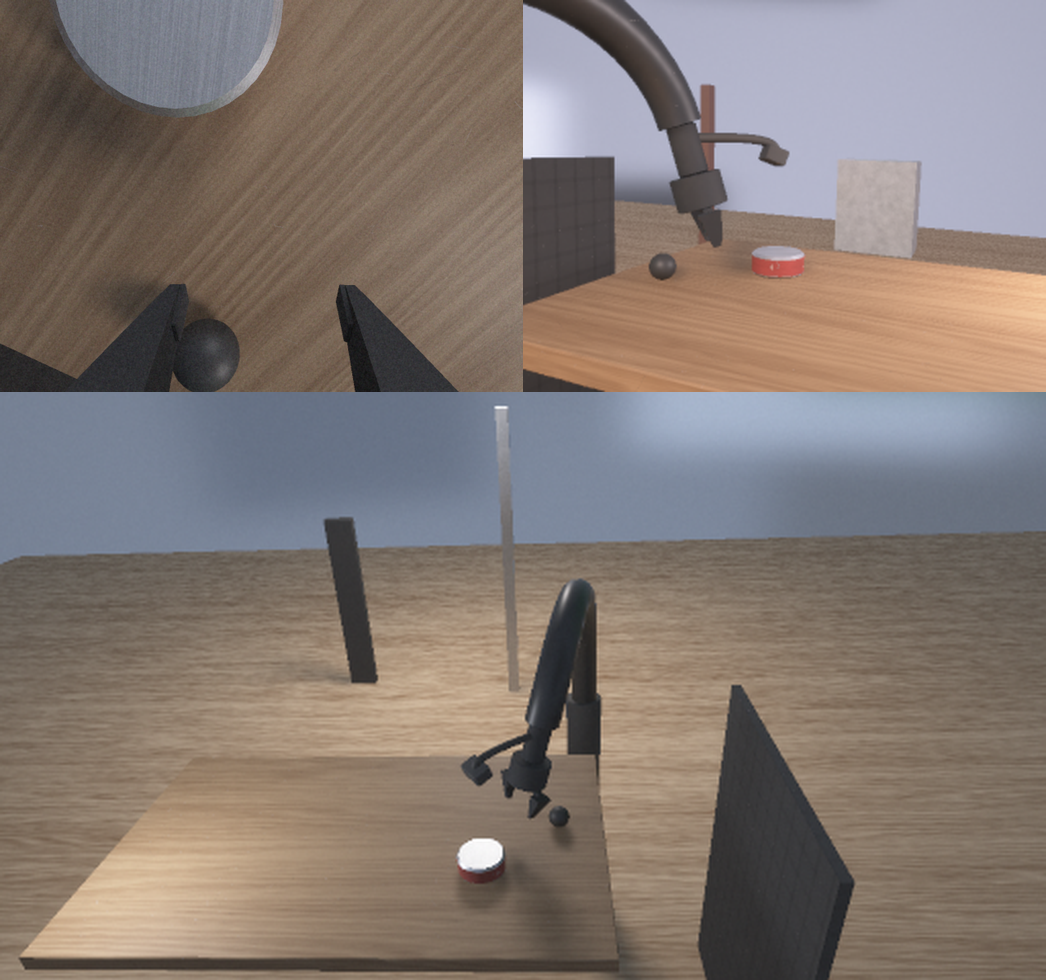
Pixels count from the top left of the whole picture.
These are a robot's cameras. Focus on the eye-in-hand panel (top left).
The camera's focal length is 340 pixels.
What is the forward (approach-axis) distance from the jaw tips to the can? -> 0.045 m
How far forward must the end effector still travel before its fingertips draw even with the ball? -> 0.006 m
Relative to the gripper, how far over to the left or right is the can? -> 0.034 m to the left
Do I correct left or right to get aligned with the ball? -> Left
